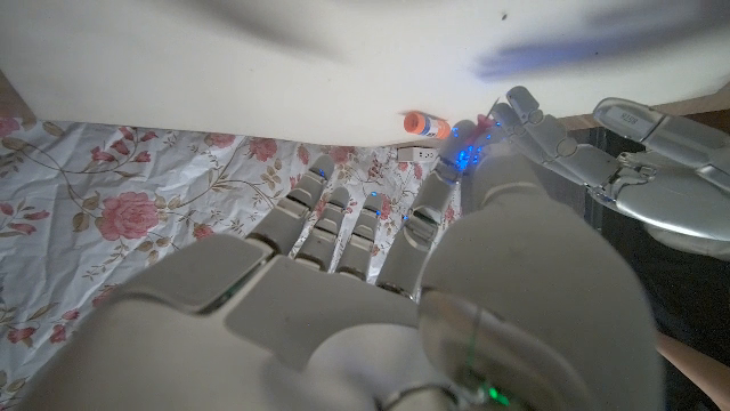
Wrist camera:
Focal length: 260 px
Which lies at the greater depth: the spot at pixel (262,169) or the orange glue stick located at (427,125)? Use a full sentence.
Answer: Between the spot at pixel (262,169) and the orange glue stick located at (427,125), the object deeper in the scene is the spot at pixel (262,169).
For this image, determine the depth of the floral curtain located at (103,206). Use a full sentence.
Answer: The floral curtain located at (103,206) sits 42.9cm from the camera.
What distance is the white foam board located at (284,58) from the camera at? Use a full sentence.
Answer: The camera's distance to the white foam board located at (284,58) comes out to 19.3cm.
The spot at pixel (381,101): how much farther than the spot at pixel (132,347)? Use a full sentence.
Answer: Relative to the camera, the spot at pixel (381,101) is deeper than the spot at pixel (132,347) by 26.1cm.
